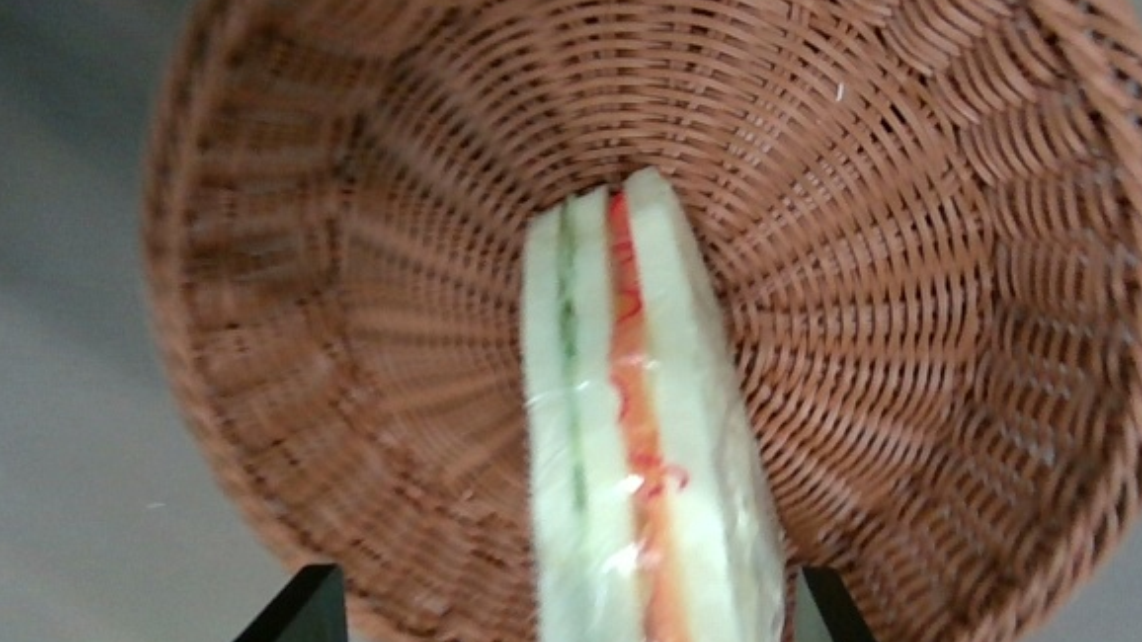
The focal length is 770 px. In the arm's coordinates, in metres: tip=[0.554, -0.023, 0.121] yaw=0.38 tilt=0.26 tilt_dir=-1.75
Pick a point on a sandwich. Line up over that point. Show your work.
Sandwich: at (641, 479)
Where the gripper would land: (598, 506)
Error right in the image ~ 0.010 m
Error up in the image ~ 0.007 m
Image right, in the arm's axes = (cos(yaw), sin(yaw)) = (cos(0.38), sin(0.38)) = (0.929, 0.371)
Image up, in the arm's axes = (-sin(yaw), cos(yaw)) = (-0.371, 0.929)
Move = error right * image right + error up * image up = 0.010 * (0.929, 0.371) + 0.007 * (-0.371, 0.929) = (0.007, 0.010) m
Goal = tip + move = (0.554, -0.023) + (0.007, 0.010) = (0.561, -0.013) m
Length of the move = sqrt(0.007**2 + 0.010**2) = 0.012 m
Already lined up (within 0.02 m)? 0.012 < 0.02, so yes
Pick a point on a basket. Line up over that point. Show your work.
Basket: at (925, 224)
Where the gripper would land: (598, 506)
Error right in the image ~ 0.086 m
Error up in the image ~ 0.054 m
Image right, in the arm's axes = (cos(yaw), sin(yaw)) = (cos(0.38), sin(0.38)) = (0.929, 0.371)
Image up, in the arm's axes = (-sin(yaw), cos(yaw)) = (-0.371, 0.929)
Move = error right * image right + error up * image up = 0.086 * (0.929, 0.371) + 0.054 * (-0.371, 0.929) = (0.060, 0.082) m
Goal = tip + move = (0.554, -0.023) + (0.060, 0.082) = (0.614, 0.059) m
Length of the move = sqrt(0.060**2 + 0.082**2) = 0.102 m
Already lined up (within 0.02 m)? 0.102 >= 0.02, so no
